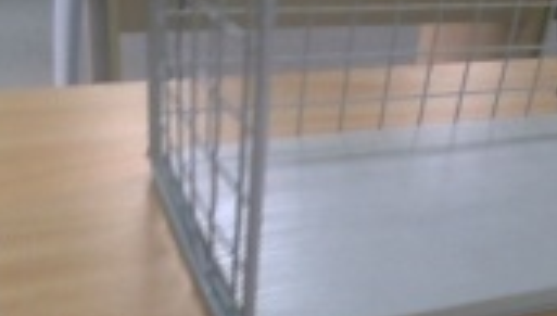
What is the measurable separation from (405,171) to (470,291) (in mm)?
101

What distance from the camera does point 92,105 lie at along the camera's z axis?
1.491 ft

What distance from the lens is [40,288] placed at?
287mm

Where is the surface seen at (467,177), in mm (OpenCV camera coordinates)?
(99, 11, 375)

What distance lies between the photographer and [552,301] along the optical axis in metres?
0.294

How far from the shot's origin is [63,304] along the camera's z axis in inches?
10.96

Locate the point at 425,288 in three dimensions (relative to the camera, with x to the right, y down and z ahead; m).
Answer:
(0.060, 0.054, 0.289)

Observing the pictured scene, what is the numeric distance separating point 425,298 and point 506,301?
0.114 ft

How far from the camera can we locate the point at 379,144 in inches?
15.74

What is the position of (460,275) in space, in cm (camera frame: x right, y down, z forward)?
(7.7, 5.0, 29.9)

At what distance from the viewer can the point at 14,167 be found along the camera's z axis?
0.376 m

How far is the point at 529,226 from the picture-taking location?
339 mm

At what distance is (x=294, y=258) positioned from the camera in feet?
0.978

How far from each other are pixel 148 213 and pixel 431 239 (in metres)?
0.136

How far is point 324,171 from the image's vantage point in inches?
14.55
